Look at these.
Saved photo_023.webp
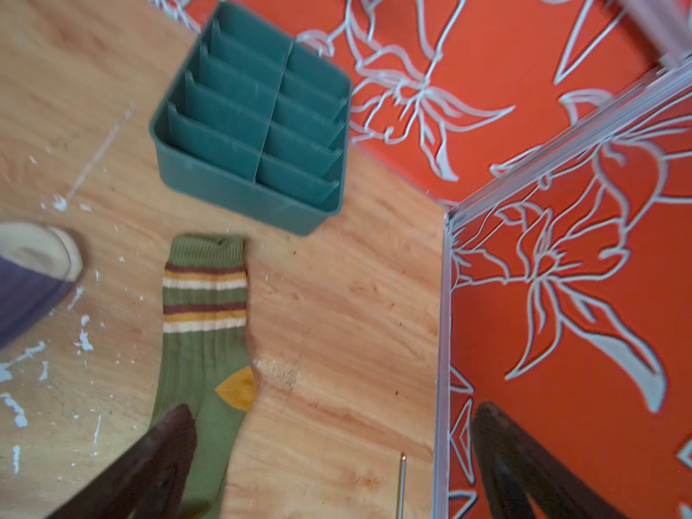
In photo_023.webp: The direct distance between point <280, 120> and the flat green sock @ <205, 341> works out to 12.7 inches.
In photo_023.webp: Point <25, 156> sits 11.8 inches from the camera.
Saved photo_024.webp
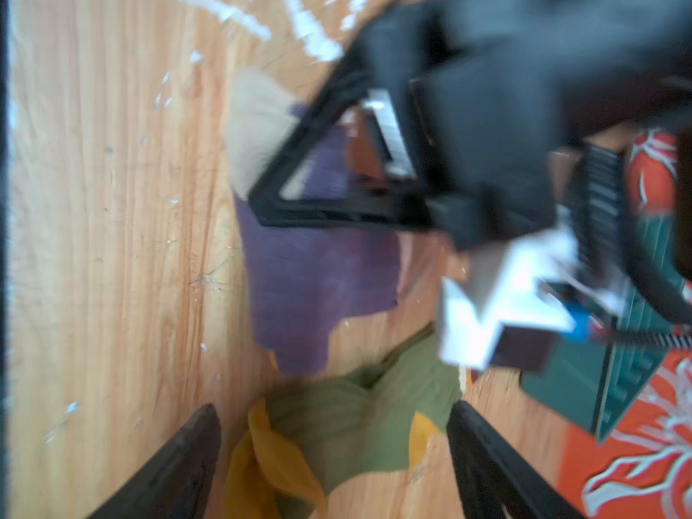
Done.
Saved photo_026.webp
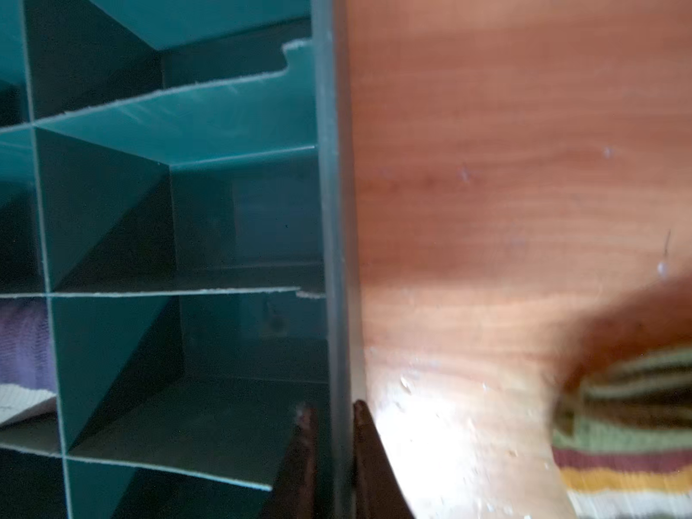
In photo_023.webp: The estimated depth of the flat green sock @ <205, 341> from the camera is 12.3 inches.
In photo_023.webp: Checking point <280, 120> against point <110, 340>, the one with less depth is point <110, 340>.
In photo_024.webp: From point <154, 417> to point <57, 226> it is 3.7 inches.
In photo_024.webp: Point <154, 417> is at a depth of 5.6 inches.
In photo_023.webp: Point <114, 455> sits 10.1 inches from the camera.
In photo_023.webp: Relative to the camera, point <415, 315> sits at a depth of 19.8 inches.
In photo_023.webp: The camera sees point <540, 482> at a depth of 2.7 inches.
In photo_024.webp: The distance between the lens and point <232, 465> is 6.2 inches.
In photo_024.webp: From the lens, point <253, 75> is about 5.5 inches away.
